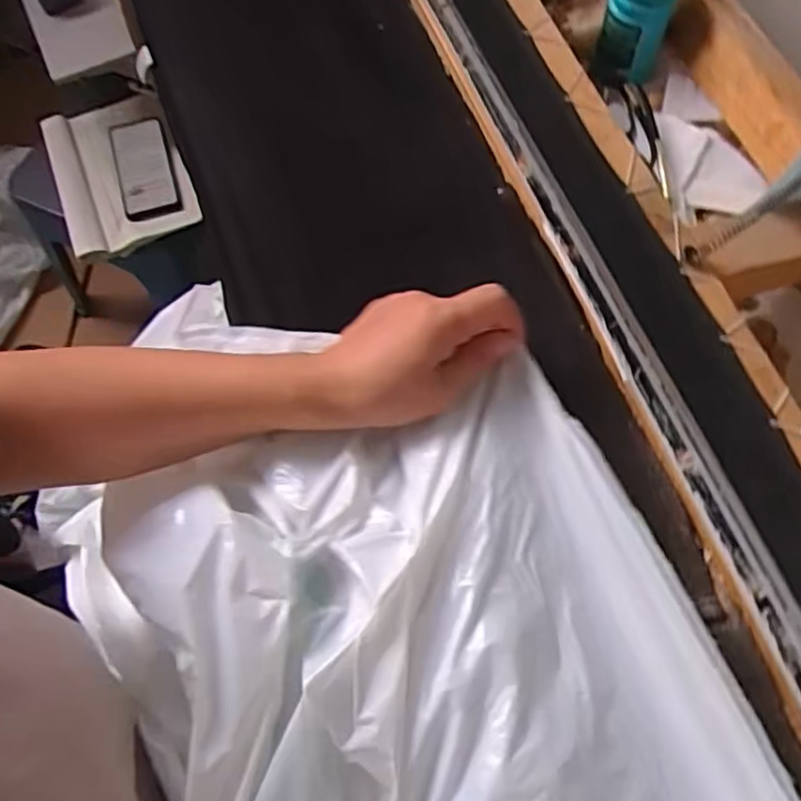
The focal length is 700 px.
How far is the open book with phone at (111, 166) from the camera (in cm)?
94.5
